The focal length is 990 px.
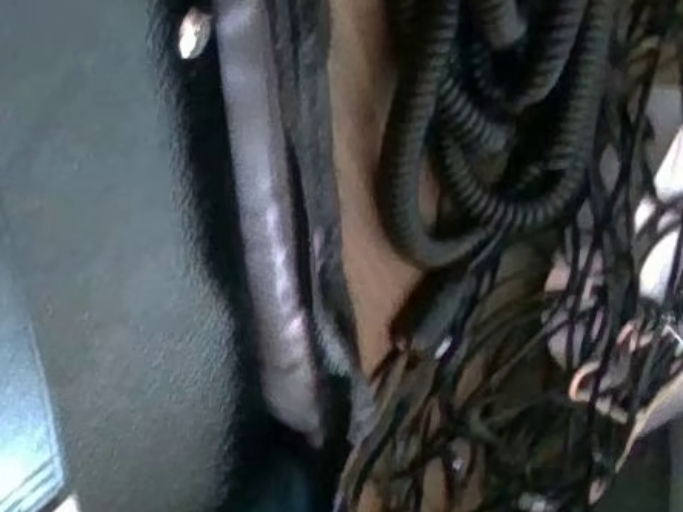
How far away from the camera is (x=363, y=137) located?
506 mm

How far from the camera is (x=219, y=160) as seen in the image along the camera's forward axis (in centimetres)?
22.0

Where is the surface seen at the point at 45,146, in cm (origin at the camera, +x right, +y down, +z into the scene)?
(-5.3, -2.0, 17.5)

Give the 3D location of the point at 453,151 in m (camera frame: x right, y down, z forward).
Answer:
(0.057, -0.055, 0.547)

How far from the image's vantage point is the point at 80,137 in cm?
18.2

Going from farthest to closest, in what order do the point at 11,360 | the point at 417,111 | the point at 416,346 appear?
the point at 416,346 > the point at 417,111 > the point at 11,360

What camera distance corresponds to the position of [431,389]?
65.8cm

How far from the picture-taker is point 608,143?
2.196ft

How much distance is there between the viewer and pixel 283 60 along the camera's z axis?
8.00 inches

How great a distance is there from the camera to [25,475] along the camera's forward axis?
173 millimetres

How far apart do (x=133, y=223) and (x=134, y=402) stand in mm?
43

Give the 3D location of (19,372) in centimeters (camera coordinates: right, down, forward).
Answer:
(-5.4, 2.0, 16.1)

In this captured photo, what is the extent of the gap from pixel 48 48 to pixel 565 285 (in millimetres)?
586

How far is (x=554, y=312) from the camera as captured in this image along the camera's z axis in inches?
28.48

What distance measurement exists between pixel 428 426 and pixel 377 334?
0.118 meters

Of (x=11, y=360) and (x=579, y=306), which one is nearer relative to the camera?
(x=11, y=360)

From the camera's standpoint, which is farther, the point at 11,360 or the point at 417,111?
the point at 417,111

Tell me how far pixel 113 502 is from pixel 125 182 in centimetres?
7.7

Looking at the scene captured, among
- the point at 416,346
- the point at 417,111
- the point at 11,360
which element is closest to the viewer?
the point at 11,360

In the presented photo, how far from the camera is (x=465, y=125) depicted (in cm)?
53.2

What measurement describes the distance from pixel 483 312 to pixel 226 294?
45.1 cm

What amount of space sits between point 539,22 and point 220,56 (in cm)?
33.0
